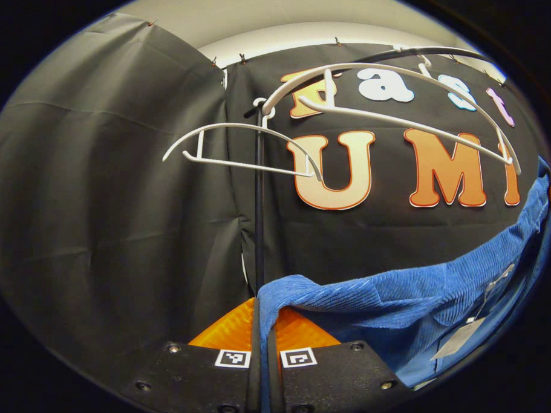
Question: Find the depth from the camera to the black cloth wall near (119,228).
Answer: 38.8 centimeters, roughly.

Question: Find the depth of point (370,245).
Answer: 64.1 centimeters, roughly.

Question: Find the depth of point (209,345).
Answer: 6.8 centimeters, roughly.

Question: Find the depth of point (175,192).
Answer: 58.9 centimeters, roughly.

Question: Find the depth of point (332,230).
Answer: 69.2 centimeters, roughly.

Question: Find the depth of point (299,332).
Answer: 8.6 centimeters, roughly.

